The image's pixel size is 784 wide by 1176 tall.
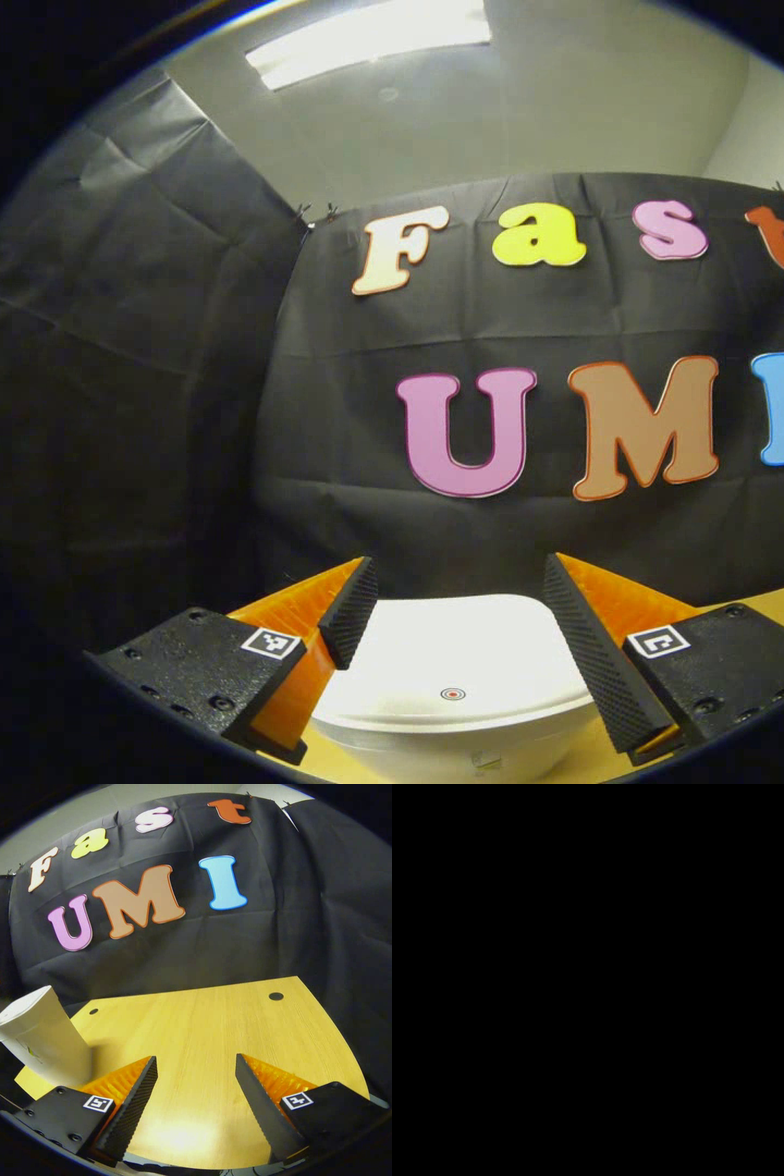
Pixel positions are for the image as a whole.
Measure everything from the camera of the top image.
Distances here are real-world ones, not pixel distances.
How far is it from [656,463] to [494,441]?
32.6cm

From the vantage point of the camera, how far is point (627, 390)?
0.52 metres

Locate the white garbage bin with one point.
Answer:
[454, 697]

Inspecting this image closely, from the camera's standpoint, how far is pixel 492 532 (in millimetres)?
611

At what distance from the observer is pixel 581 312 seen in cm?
60.6

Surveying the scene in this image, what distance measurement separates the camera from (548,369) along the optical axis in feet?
1.99

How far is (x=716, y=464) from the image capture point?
1.404 ft

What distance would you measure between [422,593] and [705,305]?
96.8cm

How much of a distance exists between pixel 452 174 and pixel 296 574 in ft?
7.42

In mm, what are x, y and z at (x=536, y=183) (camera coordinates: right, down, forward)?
(371, -687, 751)

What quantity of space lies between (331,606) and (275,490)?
2.644 ft

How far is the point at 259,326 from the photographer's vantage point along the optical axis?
0.88 metres

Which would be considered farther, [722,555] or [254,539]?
[254,539]

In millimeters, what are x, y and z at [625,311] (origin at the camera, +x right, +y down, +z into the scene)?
(464, -191, 563)

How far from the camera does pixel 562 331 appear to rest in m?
0.61

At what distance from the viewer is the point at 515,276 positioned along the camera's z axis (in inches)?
27.37

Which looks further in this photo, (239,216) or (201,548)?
(239,216)

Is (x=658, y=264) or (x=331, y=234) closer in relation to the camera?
(x=658, y=264)
